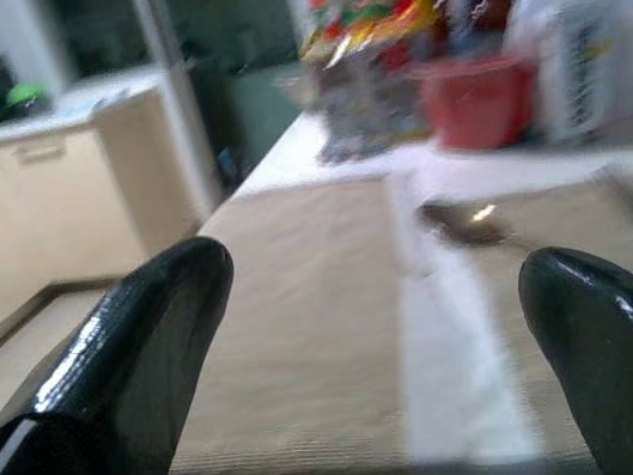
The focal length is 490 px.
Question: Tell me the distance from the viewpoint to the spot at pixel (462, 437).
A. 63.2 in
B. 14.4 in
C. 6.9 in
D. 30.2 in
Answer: C

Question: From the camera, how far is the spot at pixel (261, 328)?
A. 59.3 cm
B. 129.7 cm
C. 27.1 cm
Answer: C

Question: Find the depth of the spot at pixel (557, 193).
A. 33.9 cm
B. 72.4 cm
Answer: A

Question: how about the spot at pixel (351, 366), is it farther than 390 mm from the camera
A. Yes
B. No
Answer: B

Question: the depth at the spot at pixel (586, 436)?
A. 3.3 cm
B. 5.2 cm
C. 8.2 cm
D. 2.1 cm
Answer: C

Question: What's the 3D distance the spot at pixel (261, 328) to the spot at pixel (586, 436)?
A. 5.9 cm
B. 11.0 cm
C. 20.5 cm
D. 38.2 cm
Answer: C

